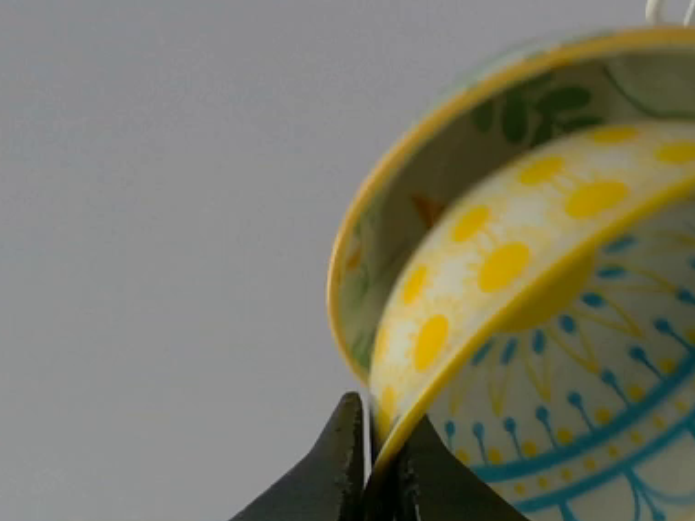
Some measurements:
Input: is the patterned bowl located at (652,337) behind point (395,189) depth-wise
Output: Yes
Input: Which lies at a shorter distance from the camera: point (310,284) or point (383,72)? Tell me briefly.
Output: That would be point (383,72).
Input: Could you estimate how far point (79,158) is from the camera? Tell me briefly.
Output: 32.9 centimetres from the camera.
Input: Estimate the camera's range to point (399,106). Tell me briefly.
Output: It's 32.3 centimetres away.
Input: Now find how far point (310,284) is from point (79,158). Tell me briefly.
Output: roughly 12.8 centimetres
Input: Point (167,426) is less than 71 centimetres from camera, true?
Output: Yes
